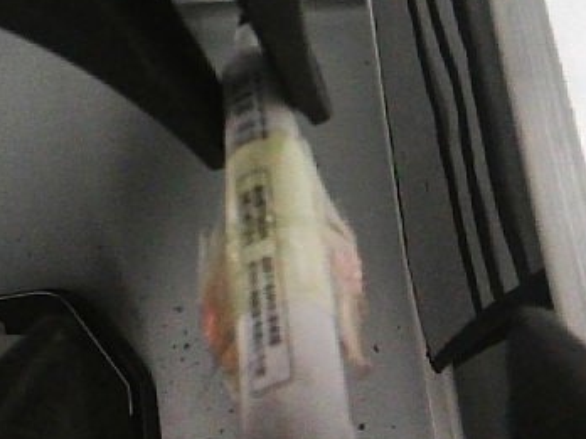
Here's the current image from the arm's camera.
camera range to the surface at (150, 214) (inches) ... 45.1
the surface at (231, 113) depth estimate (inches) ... 5.9
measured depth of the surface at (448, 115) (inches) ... 19.5
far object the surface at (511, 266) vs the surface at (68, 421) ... surface at (511, 266)
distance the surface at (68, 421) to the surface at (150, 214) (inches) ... 41.3
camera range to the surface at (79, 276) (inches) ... 43.8
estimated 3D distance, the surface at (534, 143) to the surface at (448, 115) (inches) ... 8.8
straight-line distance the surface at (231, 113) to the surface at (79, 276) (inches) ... 39.6
